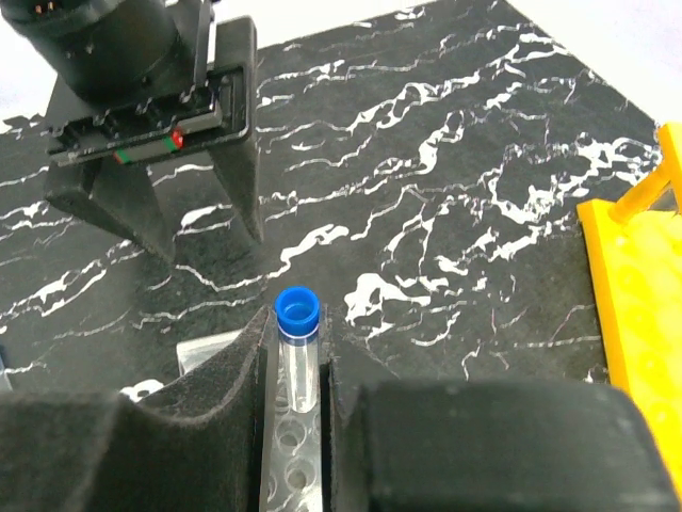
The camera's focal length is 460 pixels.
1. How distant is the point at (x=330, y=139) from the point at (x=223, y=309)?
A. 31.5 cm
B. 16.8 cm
B
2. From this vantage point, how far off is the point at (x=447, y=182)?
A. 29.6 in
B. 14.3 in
B
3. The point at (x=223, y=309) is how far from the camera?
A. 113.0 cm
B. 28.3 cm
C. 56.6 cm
B
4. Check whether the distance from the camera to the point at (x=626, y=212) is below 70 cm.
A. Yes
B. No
A
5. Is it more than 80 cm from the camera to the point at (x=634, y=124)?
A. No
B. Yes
A
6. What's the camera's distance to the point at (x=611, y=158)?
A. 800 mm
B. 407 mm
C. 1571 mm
B
